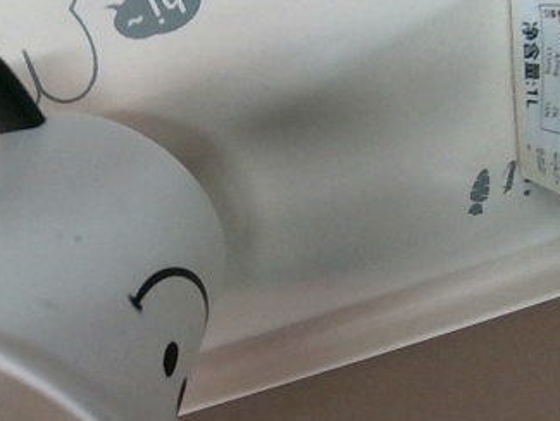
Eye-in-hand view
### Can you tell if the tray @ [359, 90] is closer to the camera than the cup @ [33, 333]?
no

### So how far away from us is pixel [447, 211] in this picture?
25.5 centimeters

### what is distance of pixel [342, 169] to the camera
24.2 centimeters

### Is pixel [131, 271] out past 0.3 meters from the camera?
no

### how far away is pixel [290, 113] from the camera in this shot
23.2 centimeters

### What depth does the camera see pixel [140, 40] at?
21.5 centimeters

